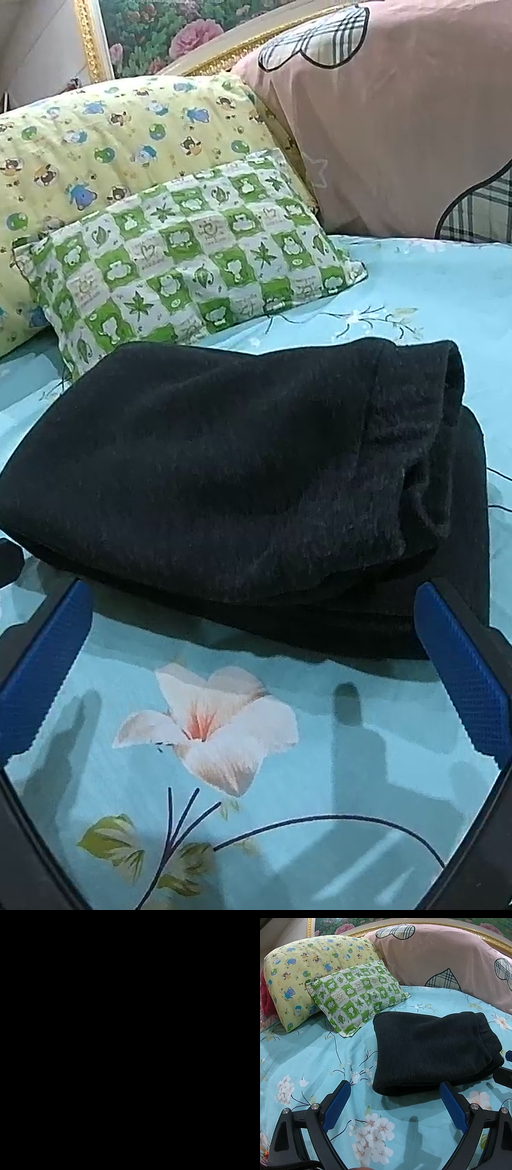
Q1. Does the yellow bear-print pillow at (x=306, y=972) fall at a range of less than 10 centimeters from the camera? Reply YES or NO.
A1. NO

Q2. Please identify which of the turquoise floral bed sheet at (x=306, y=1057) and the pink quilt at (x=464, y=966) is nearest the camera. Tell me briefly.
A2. Going with the turquoise floral bed sheet.

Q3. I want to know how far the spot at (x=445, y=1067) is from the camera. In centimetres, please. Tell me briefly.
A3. Its depth is about 14.3 centimeters.

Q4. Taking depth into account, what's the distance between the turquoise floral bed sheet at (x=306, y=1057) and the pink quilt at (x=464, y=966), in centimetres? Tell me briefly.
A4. About 66.4 centimeters, straight-line.

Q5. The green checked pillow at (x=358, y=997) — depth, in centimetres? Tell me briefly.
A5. 32.5 centimeters, roughly.

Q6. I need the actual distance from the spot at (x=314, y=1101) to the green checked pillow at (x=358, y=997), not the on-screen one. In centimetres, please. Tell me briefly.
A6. I'd say 28.6 centimeters.

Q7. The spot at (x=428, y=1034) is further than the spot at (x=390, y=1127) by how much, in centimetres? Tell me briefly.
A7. by 5.9 centimeters

